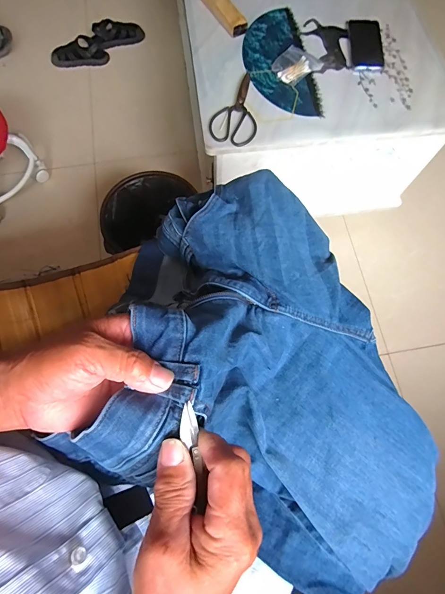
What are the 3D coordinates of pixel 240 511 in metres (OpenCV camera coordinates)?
(0.011, 0.138, 0.209)

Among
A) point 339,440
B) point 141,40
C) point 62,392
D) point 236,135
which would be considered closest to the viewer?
point 62,392

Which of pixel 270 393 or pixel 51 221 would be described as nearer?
pixel 270 393

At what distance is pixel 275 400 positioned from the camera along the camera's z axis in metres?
0.37

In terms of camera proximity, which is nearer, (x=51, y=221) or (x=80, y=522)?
(x=80, y=522)

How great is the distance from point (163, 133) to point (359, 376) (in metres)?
1.07

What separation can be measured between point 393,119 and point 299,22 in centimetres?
36.3

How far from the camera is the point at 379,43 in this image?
0.80m

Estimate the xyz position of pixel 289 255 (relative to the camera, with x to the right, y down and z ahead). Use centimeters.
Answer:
(8.1, -5.1, 39.4)

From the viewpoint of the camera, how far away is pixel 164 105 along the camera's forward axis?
1170 mm

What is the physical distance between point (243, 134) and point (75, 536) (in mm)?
703

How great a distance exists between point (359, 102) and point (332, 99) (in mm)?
62

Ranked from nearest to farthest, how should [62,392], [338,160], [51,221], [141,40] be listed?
[62,392]
[338,160]
[51,221]
[141,40]

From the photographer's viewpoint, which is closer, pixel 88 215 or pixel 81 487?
pixel 81 487

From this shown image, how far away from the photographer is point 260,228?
0.41 meters

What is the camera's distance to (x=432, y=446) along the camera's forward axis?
15.13 inches

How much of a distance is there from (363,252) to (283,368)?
2.649ft

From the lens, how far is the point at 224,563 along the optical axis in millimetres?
194

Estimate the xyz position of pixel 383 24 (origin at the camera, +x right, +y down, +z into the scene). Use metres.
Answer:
(0.409, -0.690, 0.823)

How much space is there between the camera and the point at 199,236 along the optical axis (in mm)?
428

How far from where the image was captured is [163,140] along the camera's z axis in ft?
3.69

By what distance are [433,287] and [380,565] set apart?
94.6 centimetres

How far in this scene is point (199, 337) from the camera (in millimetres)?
266
